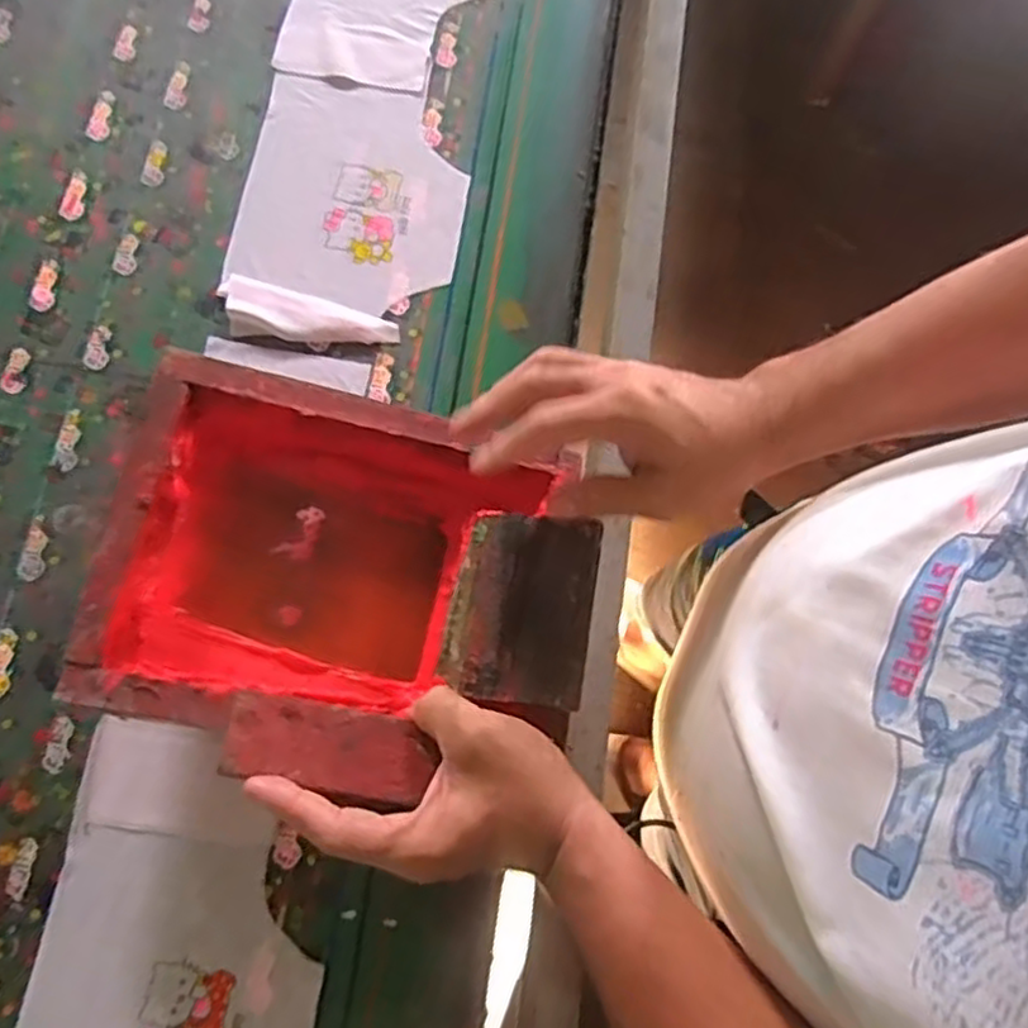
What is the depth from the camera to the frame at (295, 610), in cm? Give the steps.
Edges: (101, 537), (584, 665)
Physical size across the view ≈ 29.6 cm
Size in pixels = √((584 − 101)² + (665 − 537)²) = 500 px
Focal length ≈ 820 px
Depth = focal length × physical size ÷ size in pixels = 820 × 29.6 ÷ 500 = 48.5 cm
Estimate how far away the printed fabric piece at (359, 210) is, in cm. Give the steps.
Edges: (371, 87), (325, 342)
Physical size across the view ≈ 19.4 cm
Size in pixels = √((371 − 325)² + (342 − 87)²) = 259 px
Depth = focal length × physical size ÷ size in pixels = 820 × 19.4 ÷ 259 = 61.4 cm
